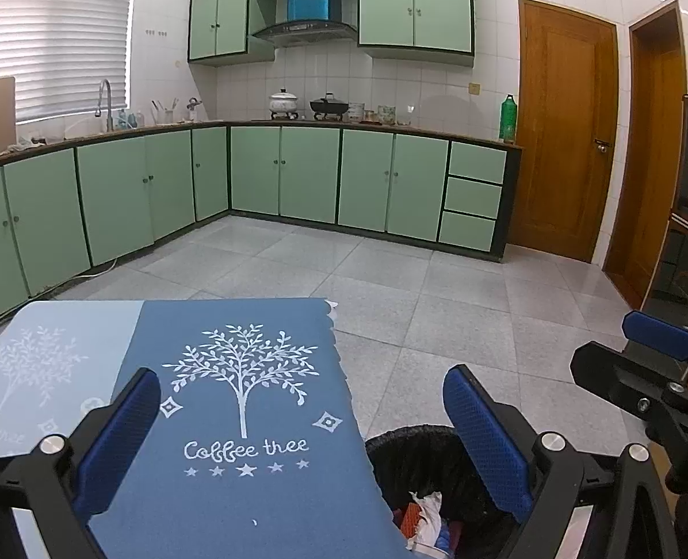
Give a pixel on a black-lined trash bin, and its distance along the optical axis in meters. x=421, y=451, 0.62 m
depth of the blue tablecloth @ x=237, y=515 0.26 m.
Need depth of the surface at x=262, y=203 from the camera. 2.61 m.
